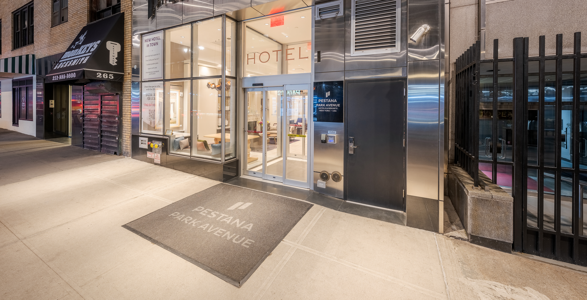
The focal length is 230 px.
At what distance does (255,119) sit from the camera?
6.55m

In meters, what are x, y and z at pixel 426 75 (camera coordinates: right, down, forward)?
(2.18, -1.23, 3.80)

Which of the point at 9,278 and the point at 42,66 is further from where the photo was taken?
the point at 42,66

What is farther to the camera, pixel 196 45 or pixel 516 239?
pixel 196 45

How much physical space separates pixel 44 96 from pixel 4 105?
7.02 metres

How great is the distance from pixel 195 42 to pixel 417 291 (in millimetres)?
7519

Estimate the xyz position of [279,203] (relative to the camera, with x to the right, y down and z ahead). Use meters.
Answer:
(-0.28, 1.11, 4.78)

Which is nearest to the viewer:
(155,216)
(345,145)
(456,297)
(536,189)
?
(456,297)

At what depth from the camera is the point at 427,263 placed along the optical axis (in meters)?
2.98

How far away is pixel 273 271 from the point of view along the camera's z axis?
2805mm

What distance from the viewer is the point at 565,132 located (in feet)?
17.5

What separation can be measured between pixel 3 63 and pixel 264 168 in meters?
16.3

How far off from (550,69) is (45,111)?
1935 cm

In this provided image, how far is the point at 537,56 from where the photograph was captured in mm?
3357

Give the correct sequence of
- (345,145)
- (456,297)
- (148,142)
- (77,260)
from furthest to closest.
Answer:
(148,142), (345,145), (77,260), (456,297)

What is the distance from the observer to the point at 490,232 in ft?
10.7

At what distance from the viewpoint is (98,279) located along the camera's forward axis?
8.55ft

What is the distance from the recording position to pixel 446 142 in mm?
4699

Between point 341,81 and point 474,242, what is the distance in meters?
3.54

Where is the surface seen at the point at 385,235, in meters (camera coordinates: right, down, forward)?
(1.45, 1.35, 3.64)

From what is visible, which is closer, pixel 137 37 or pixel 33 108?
pixel 137 37

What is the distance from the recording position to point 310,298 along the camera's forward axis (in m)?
2.39

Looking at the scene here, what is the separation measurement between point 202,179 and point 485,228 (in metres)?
6.08
